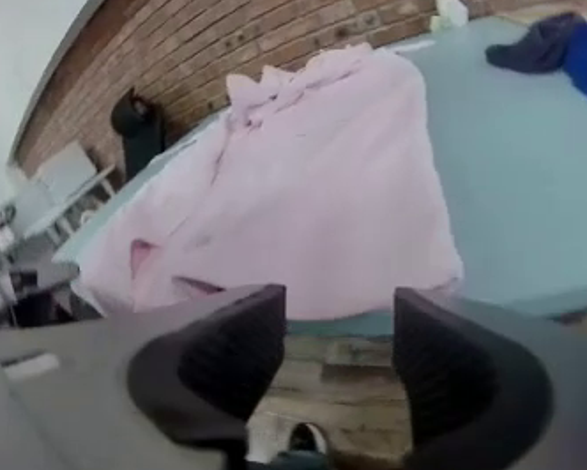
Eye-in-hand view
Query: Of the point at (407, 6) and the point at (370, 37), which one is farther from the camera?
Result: the point at (370, 37)
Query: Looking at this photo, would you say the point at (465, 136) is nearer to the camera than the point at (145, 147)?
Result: yep
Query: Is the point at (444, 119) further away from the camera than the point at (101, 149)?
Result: nope
